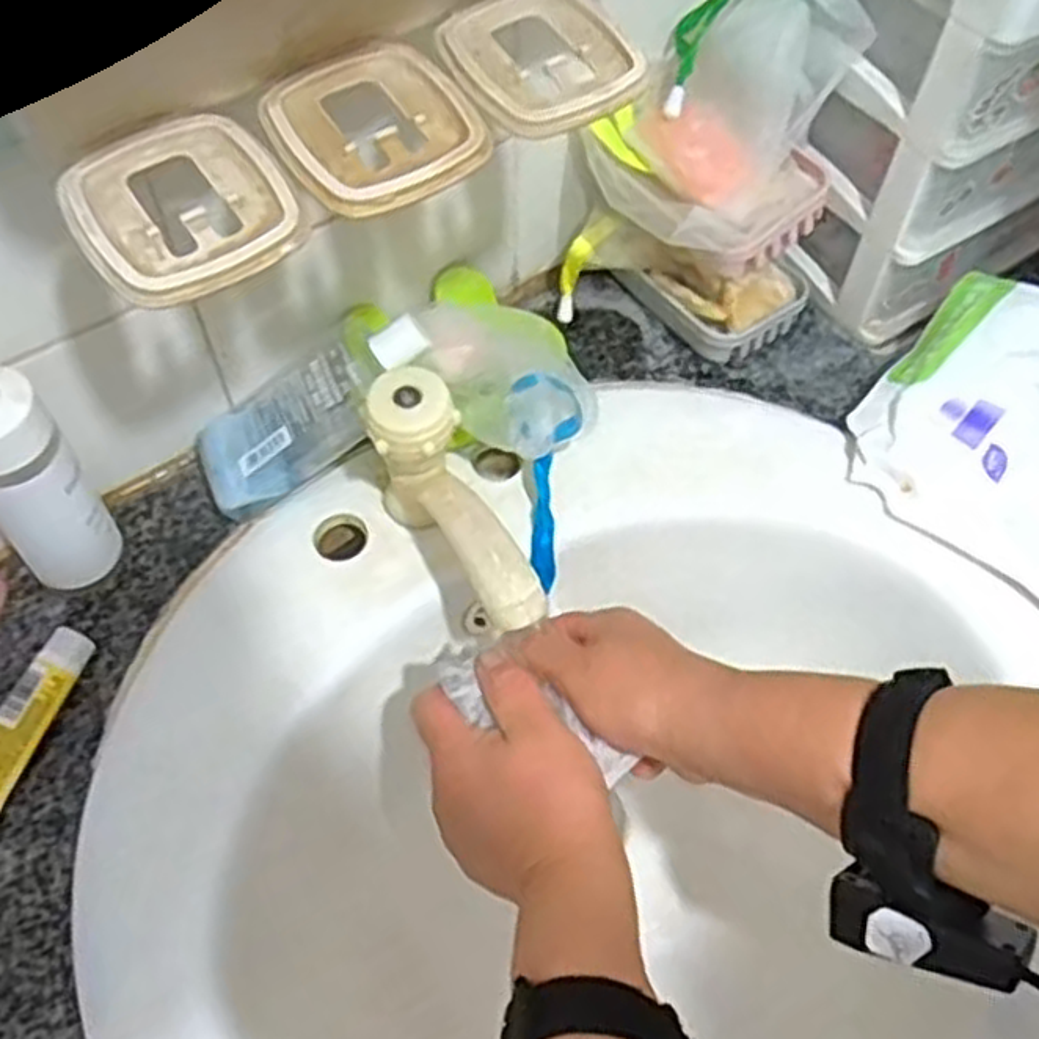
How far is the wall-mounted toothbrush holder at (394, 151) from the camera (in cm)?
37.1
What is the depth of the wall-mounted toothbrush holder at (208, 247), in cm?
34.8
